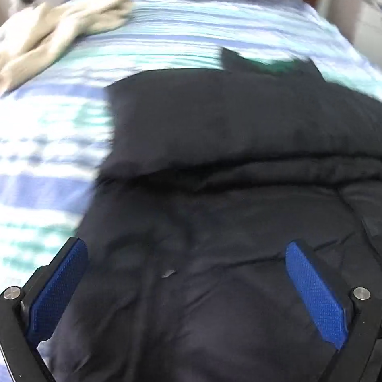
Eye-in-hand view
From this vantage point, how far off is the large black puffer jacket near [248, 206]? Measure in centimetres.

It's about 20 centimetres away.

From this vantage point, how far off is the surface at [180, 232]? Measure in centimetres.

It's about 19 centimetres away.

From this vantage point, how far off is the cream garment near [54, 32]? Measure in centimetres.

It's about 45 centimetres away.

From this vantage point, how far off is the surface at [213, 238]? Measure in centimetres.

It's about 19 centimetres away.

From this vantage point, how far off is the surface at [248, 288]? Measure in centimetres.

It's about 16 centimetres away.

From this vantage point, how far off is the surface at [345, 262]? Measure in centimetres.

It's about 16 centimetres away.

